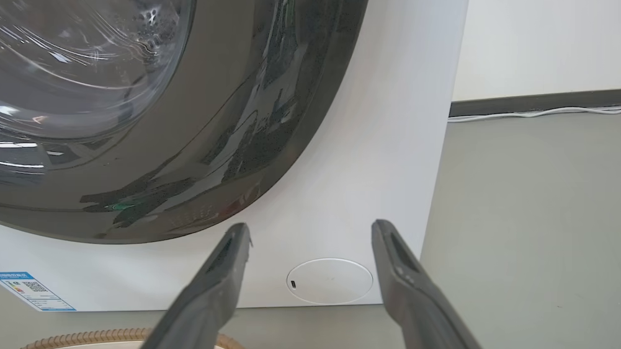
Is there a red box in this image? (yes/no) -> no
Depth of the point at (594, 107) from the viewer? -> about 71 centimeters
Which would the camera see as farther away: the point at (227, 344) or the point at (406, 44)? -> the point at (227, 344)
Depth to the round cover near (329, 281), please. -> about 38 centimeters
